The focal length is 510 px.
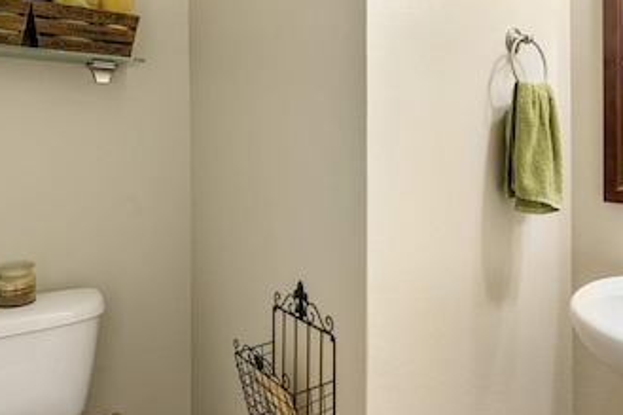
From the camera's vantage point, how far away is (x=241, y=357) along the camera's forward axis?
5.10 ft

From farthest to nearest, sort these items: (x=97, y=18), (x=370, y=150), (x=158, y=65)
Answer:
(x=158, y=65) > (x=97, y=18) > (x=370, y=150)

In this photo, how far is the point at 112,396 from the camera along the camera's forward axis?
1866mm

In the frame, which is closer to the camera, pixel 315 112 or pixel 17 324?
pixel 315 112

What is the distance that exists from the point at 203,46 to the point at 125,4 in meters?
0.27

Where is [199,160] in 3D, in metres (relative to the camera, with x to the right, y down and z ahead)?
(-0.38, -0.18, 1.82)

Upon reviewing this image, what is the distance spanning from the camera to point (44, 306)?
61.9 inches

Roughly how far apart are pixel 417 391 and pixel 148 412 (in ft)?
3.66

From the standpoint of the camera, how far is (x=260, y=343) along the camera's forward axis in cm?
152

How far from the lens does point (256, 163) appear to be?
1.47 m

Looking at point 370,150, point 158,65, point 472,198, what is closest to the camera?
point 370,150

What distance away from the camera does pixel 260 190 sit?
146cm

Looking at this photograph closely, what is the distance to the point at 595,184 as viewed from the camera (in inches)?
56.7

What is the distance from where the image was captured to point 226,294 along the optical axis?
170 centimetres

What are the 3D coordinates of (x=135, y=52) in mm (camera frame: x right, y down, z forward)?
(-585, -534, 1741)

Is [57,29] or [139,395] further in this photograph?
[139,395]

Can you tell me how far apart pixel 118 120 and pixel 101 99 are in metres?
0.08

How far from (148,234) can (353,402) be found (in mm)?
1002

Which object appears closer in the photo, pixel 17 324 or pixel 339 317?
pixel 339 317

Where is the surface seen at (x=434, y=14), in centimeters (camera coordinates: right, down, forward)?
(29, -46, 112)

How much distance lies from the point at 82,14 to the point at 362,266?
1087mm

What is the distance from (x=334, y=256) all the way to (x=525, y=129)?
58cm

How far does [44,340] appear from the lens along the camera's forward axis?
5.02 ft
